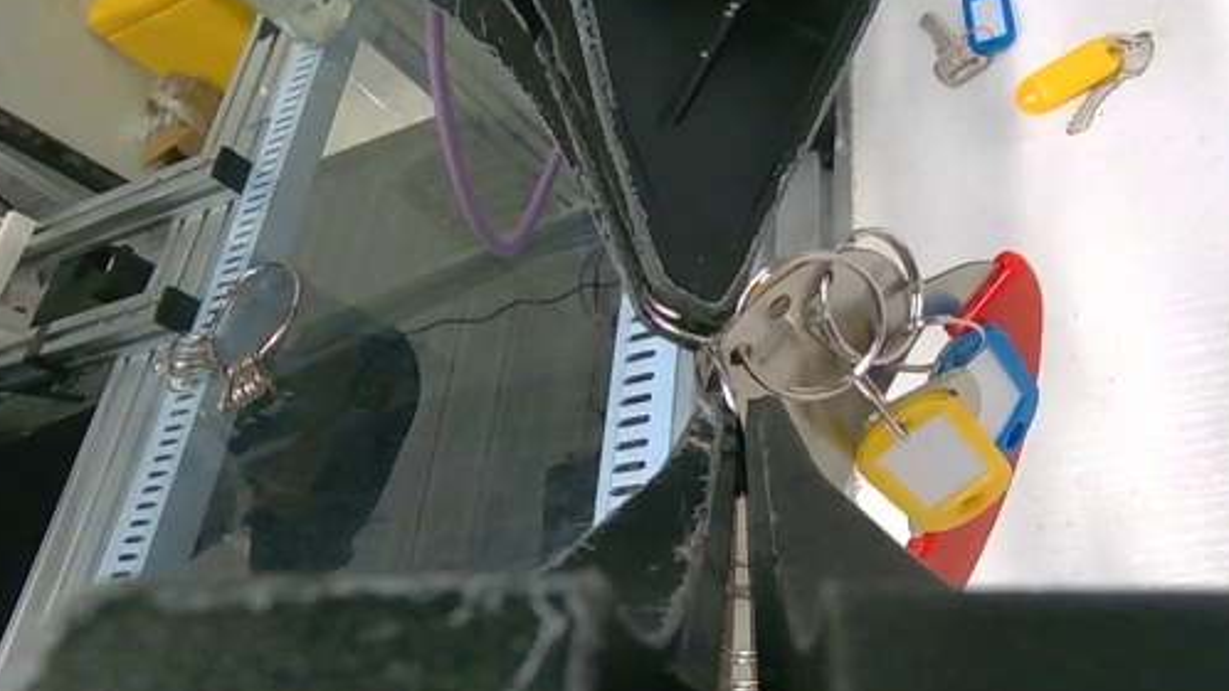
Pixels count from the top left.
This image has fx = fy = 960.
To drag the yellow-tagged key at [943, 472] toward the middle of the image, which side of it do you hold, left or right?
Left.
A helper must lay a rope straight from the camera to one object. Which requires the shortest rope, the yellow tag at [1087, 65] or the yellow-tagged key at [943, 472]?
The yellow-tagged key.
